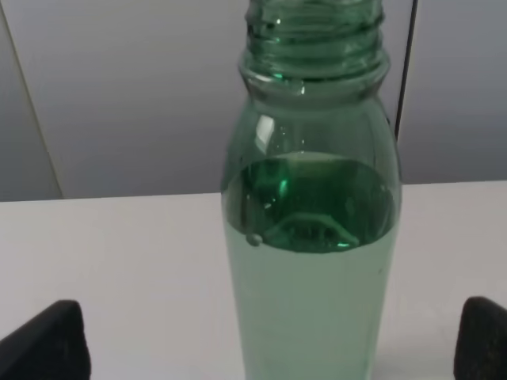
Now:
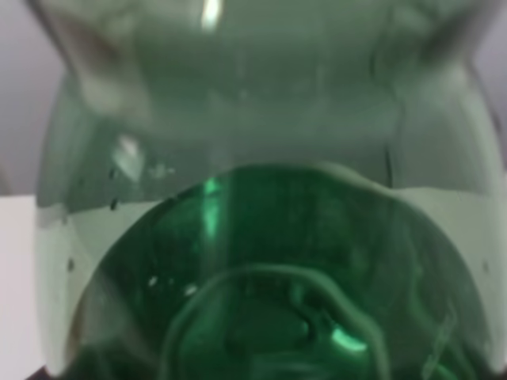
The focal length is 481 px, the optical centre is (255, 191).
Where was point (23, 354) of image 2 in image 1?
[96, 294]
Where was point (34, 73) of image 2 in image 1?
[97, 89]
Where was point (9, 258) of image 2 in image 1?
[80, 230]
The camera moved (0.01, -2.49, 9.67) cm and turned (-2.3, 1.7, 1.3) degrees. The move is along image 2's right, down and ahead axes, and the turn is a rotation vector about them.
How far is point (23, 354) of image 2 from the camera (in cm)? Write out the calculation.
Match in image 1: (96, 294)
Lens distortion: small
Corrected for the turn = (96, 294) rotated by (2.3, -1.7, -1.3) degrees = (84, 279)
Parallax in y = 279 - 354 = -75 px
Pixels from centre = 279 - 191 = 88 px
Depth = (focal length · move down - pixels from centre · move ahead) / parallax = (481 · (-2.49) - 88 · 9.67) / (-75) = (-1197.69 - 850.96) / (-75) = -2048.65 / (-75) = 27.3 cm
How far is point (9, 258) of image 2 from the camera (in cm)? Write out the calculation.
Match in image 1: (80, 230)
Lens distortion: small
Corrected for the turn = (80, 230) rotated by (2.3, -1.7, -1.3) degrees = (65, 215)
Parallax in x = 65 - 9 = 56 px
Pixels from centre = 65 - 255 = -190 px
Depth = (focal length · move right - pixels from centre · move ahead) / parallax = (481 · 0.01 - (-190) · 9.67) / 56 = (4.81 - (-1837.3)) / 56 = 1842.11 / 56 = 32.9 cm
